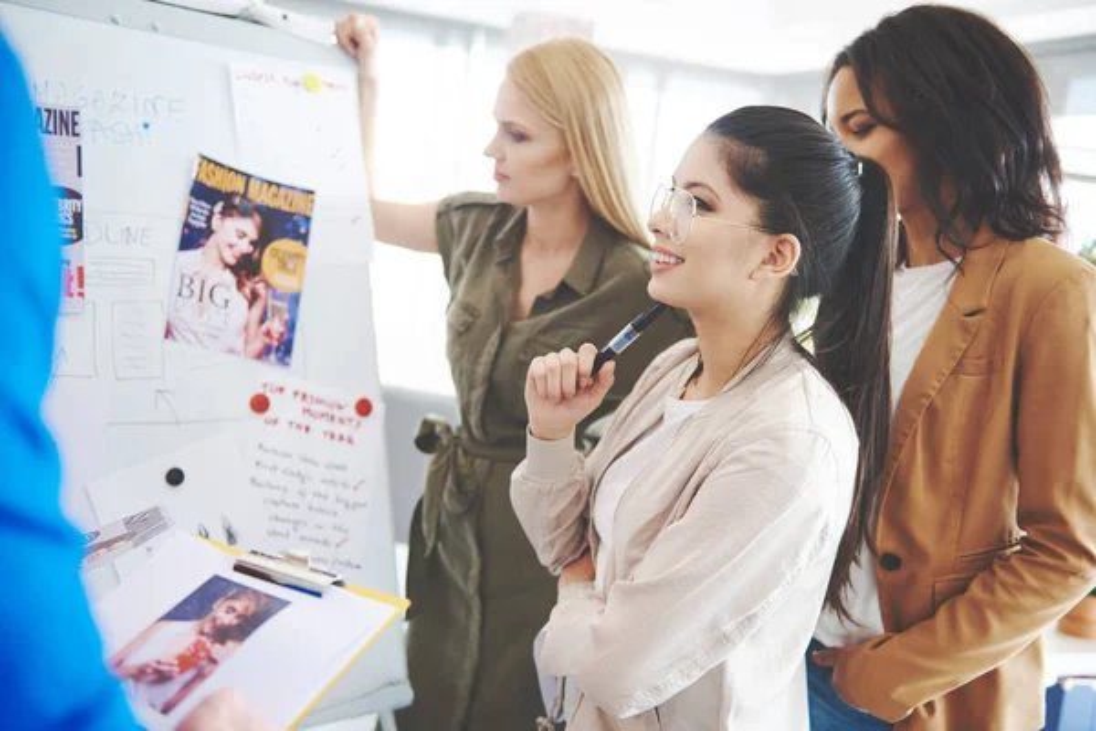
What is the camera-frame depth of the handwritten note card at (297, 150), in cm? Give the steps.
Opposite edges: (290, 63), (312, 260)
Real size parallel to the image plane ≈ 31.6 cm
Size in pixels = √((312 − 290)² + (260 − 63)²) = 198 px
Focal length ≈ 790 px
Distance from the camera = focal length × real size / size in pixels = 790 × 31.6 / 198 = 126.1 cm
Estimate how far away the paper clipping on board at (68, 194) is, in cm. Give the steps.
Opposite edges: (59, 107), (69, 314)
Real size parallel to the image plane ≈ 27.4 cm
Size in pixels = √((69 − 59)² + (314 − 107)²) = 207 px
Distance from the camera = focal length × real size / size in pixels = 790 × 27.4 / 207 = 104.6 cm
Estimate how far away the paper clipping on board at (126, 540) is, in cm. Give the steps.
Opposite edges: (83, 560), (168, 518)
Real size parallel to the image plane ≈ 12.5 cm
Size in pixels = √((168 − 83)² + (560 − 518)²) = 95 px
Distance from the camera = focal length × real size / size in pixels = 790 × 12.5 / 95 = 103.9 cm
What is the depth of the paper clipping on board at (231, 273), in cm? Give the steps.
Opposite edges: (257, 176), (224, 353)
Real size parallel to the image plane ≈ 26.6 cm
Size in pixels = √((257 − 224)² + (353 − 176)²) = 180 px
Distance from the camera = focal length × real size / size in pixels = 790 × 26.6 / 180 = 116.7 cm
